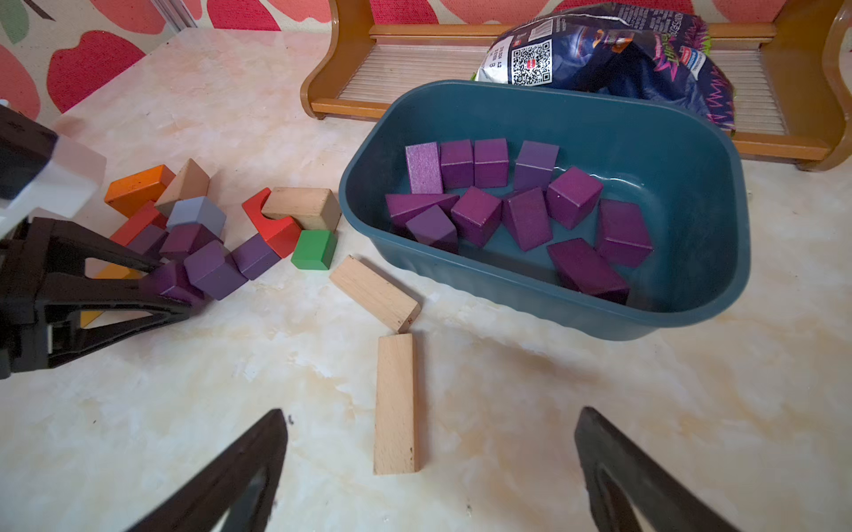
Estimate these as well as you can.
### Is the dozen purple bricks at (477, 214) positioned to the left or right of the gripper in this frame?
right

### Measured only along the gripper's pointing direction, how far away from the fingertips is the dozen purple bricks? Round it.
0.16 metres

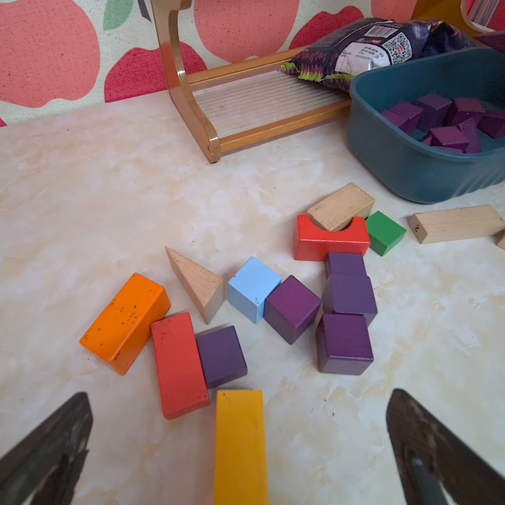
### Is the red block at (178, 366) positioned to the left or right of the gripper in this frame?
left

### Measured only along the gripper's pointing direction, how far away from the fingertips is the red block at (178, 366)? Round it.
0.08 metres

